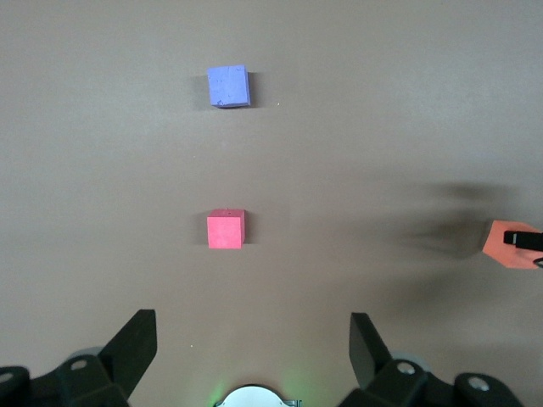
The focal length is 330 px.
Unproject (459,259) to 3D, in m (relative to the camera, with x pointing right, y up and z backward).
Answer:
(0.369, -0.105, -0.651)

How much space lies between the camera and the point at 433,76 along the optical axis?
1.898 feet

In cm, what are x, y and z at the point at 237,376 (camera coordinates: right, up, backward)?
(-8.1, -37.0, -71.6)

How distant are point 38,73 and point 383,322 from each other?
81.6 centimetres

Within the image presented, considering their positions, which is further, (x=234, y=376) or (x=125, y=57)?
(x=234, y=376)

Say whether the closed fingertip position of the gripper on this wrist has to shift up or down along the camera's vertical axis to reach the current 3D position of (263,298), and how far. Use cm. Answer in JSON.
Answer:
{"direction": "down", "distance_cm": 12.4}

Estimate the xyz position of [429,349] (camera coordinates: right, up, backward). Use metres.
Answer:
(0.331, -0.304, -0.695)

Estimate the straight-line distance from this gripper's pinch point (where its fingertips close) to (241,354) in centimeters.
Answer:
60.1

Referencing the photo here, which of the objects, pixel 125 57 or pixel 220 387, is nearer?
pixel 125 57

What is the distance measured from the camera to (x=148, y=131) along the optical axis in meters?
0.61

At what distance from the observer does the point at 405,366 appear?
0.350 feet

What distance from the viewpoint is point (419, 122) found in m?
0.60

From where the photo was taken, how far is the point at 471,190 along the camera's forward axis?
621 mm

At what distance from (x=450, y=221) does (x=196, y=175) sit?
0.50m

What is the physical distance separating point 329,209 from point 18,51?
0.63 metres

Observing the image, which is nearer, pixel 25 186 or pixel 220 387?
pixel 25 186

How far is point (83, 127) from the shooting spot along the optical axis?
606 millimetres

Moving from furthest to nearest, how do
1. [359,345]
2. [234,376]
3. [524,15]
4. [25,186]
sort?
[234,376], [25,186], [524,15], [359,345]

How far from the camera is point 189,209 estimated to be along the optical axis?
0.64 m

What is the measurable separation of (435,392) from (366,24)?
603 mm

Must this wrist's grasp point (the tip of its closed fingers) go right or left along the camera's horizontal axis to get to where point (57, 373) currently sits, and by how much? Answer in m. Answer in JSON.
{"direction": "left", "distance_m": 0.061}

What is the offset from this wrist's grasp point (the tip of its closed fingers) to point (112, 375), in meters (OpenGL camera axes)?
(-0.047, 0.002, 0.048)

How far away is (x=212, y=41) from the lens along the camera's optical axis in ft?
1.88

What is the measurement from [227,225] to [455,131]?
1.470 ft

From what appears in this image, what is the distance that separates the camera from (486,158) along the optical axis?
1.994 ft

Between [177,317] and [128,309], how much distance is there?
0.342 ft

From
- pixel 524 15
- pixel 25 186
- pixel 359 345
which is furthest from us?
pixel 25 186
